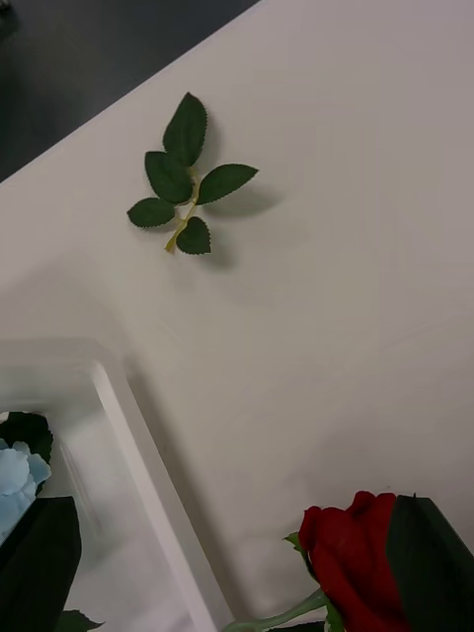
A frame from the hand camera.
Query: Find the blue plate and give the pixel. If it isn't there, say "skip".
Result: skip
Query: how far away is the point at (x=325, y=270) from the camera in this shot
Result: Roughly 0.293 metres.
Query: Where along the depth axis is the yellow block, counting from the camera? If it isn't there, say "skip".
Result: skip
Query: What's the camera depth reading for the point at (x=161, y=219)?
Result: About 0.318 metres.
